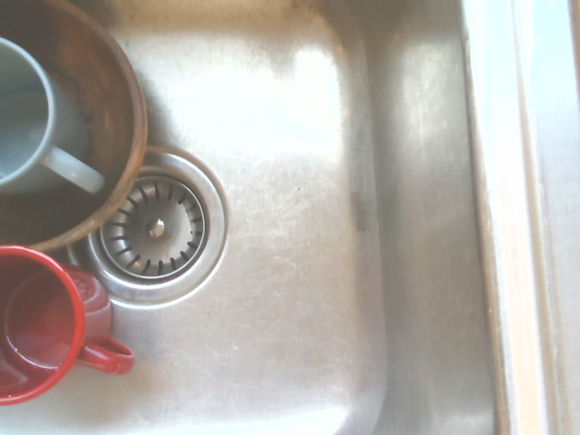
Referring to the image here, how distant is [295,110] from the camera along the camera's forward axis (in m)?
0.205

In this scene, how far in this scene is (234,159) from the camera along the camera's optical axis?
0.203m

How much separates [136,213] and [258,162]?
49mm

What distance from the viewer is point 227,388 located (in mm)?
198

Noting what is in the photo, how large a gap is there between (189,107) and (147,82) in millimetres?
18

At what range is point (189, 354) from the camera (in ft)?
0.651

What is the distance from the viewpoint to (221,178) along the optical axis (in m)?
0.203

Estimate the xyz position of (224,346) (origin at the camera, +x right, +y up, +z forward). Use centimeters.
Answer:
(-2.4, -4.8, 19.9)

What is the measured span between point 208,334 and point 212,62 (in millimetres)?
101

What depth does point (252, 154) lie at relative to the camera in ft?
0.668

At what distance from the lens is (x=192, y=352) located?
199 mm

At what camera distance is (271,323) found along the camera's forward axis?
0.199 metres

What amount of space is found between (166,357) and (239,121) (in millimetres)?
90

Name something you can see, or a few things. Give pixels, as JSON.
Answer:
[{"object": "sink", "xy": [308, 271]}]

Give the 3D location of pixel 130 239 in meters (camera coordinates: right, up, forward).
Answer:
(-0.060, -0.010, 0.204)
